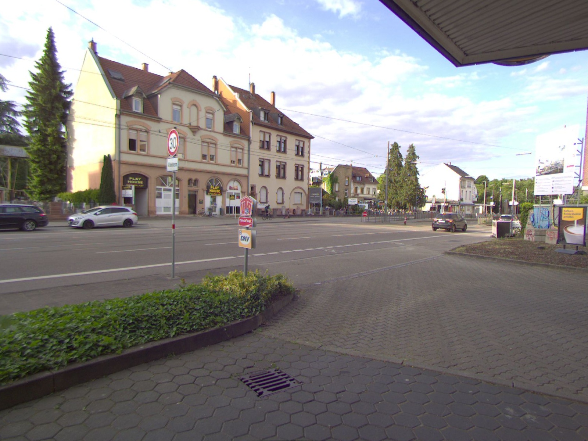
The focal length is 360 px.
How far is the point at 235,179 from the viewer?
43.5 metres

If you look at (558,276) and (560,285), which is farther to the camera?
(558,276)

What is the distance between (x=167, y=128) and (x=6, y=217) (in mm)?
18049

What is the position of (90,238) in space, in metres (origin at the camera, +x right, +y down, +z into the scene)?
(-8.75, 0.73, 15.55)

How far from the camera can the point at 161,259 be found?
1123 centimetres

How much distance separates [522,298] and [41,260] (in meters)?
11.7

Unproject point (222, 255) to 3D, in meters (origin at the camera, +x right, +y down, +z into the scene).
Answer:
(-2.45, 1.14, 12.29)

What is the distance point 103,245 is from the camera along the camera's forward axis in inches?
534

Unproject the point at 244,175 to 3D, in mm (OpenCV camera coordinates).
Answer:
(-6098, -5301, 44366)

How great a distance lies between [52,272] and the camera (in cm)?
879

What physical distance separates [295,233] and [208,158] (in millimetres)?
23115

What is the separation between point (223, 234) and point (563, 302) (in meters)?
15.2

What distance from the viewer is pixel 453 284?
7876 millimetres

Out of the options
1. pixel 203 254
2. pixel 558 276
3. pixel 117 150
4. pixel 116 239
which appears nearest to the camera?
pixel 558 276

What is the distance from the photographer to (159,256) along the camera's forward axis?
11.6 meters

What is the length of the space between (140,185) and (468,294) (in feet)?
114

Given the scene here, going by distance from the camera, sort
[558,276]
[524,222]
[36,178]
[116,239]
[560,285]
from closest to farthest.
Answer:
[560,285], [558,276], [116,239], [524,222], [36,178]

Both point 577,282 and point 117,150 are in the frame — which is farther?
point 117,150

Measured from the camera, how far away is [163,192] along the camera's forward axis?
36709mm

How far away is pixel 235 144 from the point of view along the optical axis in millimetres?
43096

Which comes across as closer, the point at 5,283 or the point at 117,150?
the point at 5,283

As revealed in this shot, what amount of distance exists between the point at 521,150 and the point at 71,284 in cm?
5124

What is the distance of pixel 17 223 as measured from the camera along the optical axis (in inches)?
822
